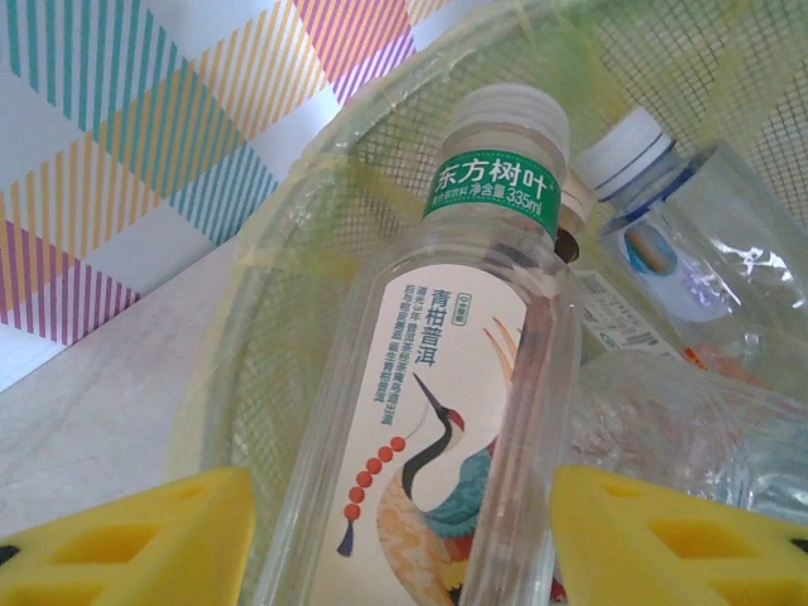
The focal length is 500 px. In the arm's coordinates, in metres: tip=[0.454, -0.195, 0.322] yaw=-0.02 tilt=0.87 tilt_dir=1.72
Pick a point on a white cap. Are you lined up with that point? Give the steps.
White cap: pixel (629, 148)
Spot straight below the gripper: (479, 507)
Gap right in the picture ≈ 0.072 m
Gap up in the picture ≈ 0.115 m
Picture right, in the arm's axes = (cos(yaw), sin(yaw)) = (cos(-0.02), sin(-0.02)) = (1.000, -0.020)
Picture up, in the arm's axes = (-sin(yaw), cos(yaw)) = (0.020, 1.000)
Move = gap right × picture right + gap up × picture up = 0.072 × (1.000, -0.020) + 0.115 × (0.020, 1.000) = (0.074, 0.114) m
New position = tip + move = (0.454, -0.195) + (0.074, 0.114) = (0.528, -0.081) m
Distance to move = √(0.074² + 0.114²) = 0.136 m
Lined up (within 0.02 m)? 0.136 ≥ 0.02, so no
